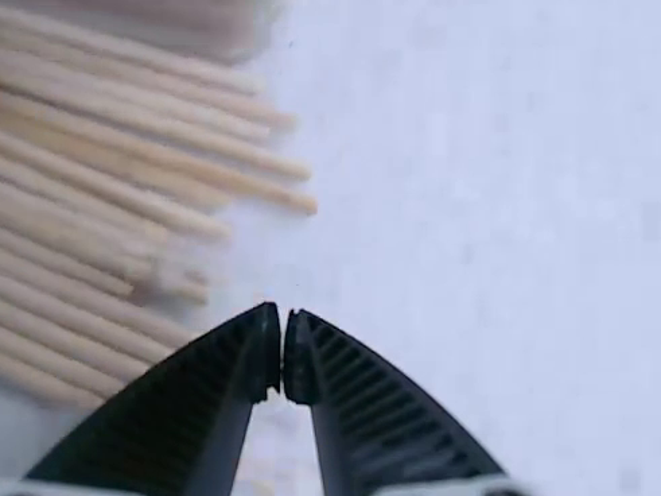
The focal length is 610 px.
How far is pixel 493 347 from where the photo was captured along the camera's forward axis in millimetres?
184

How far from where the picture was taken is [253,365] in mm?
117

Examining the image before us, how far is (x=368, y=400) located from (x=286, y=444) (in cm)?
6.9

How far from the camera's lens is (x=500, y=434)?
17.9 cm

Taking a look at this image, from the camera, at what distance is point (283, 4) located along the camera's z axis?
191mm

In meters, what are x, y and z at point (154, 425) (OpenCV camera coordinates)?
(-0.027, 0.027, 0.093)

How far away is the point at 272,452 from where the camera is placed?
0.162m

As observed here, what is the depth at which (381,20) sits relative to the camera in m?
0.197

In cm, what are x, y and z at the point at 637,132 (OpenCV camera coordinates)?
(10.5, -3.9, 21.0)

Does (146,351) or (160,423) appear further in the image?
(146,351)

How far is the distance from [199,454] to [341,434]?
21 mm

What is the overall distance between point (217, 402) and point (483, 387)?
0.105 meters

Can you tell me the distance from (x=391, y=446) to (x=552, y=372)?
0.113m

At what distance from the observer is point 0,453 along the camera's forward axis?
0.152 m

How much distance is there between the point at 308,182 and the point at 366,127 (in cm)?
2.7

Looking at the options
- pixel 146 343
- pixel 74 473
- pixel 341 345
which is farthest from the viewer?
pixel 146 343

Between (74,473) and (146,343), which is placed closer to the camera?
(74,473)

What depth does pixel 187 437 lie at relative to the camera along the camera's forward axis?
0.296 feet

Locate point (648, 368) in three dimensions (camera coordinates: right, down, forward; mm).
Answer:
(98, 37, 194)

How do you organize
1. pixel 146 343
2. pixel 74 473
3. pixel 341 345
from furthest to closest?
pixel 146 343 > pixel 341 345 > pixel 74 473

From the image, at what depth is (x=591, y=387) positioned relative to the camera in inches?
7.43

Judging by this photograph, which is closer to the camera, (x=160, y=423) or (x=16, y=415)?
(x=160, y=423)
